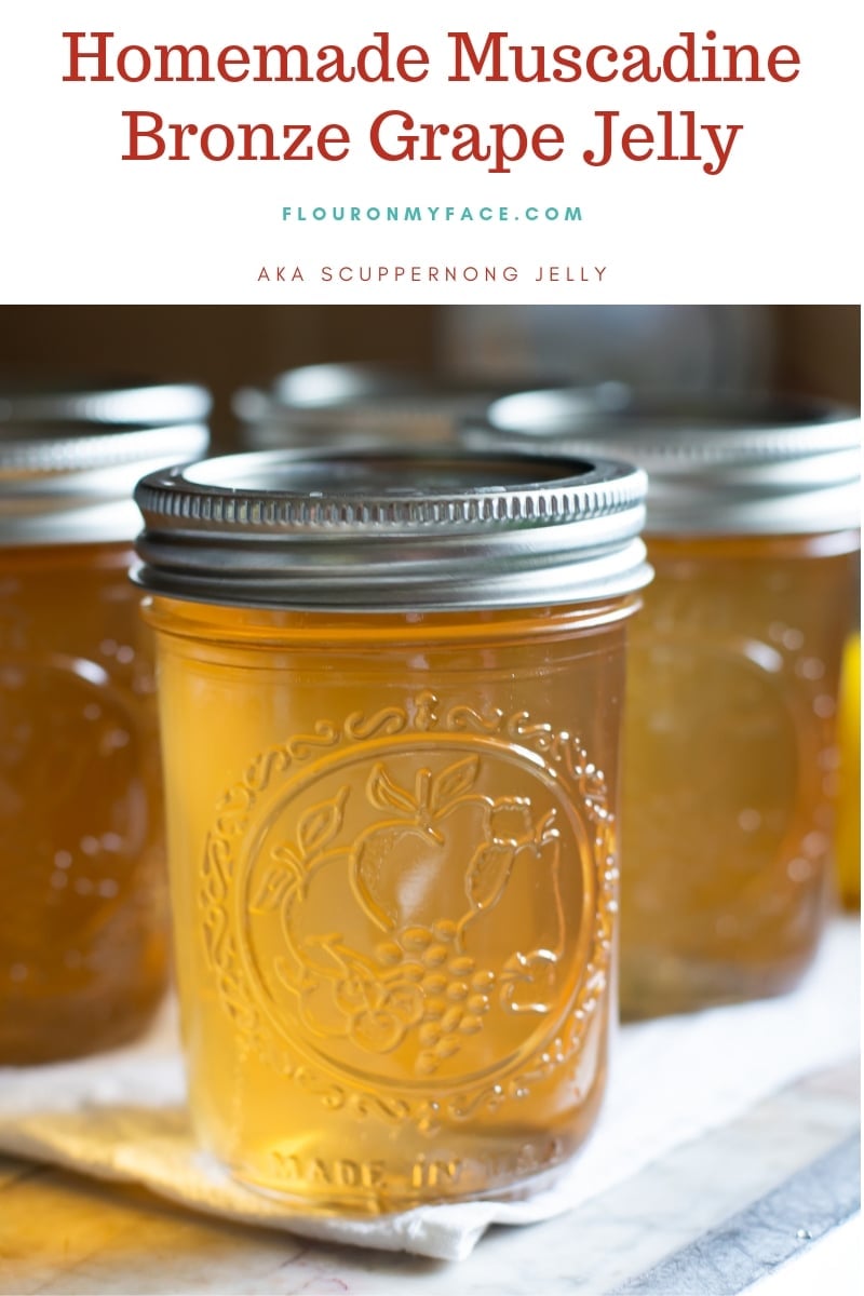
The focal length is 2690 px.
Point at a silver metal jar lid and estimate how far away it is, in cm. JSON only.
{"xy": [391, 529], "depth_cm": 36.4}
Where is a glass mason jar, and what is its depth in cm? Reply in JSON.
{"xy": [390, 808], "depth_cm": 37.7}
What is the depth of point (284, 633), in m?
0.373
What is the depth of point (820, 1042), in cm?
44.8
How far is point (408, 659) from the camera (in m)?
0.373
